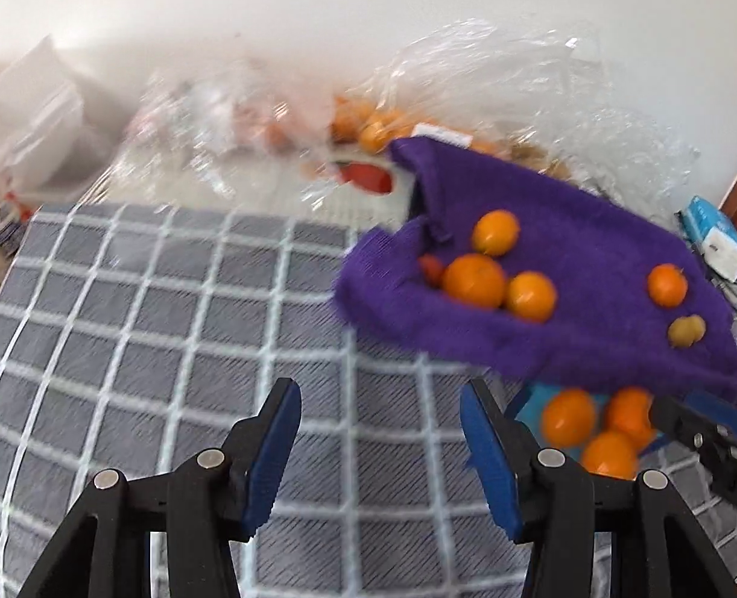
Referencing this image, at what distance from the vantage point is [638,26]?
0.930 feet

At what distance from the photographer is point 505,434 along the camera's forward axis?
8.4 cm

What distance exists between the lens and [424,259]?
0.716 ft

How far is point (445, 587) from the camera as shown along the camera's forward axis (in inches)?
4.77

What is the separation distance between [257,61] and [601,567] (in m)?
0.54

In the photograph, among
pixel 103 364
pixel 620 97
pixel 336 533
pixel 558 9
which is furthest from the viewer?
pixel 620 97

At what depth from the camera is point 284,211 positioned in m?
0.25

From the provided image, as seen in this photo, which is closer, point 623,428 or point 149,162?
point 623,428

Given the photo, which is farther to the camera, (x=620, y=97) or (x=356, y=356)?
(x=620, y=97)

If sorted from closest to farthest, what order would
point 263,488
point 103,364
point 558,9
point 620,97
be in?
point 263,488, point 103,364, point 558,9, point 620,97

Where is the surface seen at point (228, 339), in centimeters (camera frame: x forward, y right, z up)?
(18.7, -7.4, -2.2)

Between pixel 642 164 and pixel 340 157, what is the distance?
380mm

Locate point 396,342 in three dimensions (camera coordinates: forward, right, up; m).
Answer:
(0.201, 0.015, -0.024)

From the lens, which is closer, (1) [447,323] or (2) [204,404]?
(2) [204,404]

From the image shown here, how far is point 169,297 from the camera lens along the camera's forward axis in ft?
0.64

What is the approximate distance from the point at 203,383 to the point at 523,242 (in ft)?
0.84

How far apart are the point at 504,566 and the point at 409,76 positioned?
1.336 feet

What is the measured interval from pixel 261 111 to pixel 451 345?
0.23 metres

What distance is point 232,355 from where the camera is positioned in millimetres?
182

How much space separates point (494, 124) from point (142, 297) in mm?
376

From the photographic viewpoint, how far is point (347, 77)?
0.38 metres

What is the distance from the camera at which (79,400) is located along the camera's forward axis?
0.14 m

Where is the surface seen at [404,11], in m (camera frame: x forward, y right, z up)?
(0.320, 0.037, 0.320)
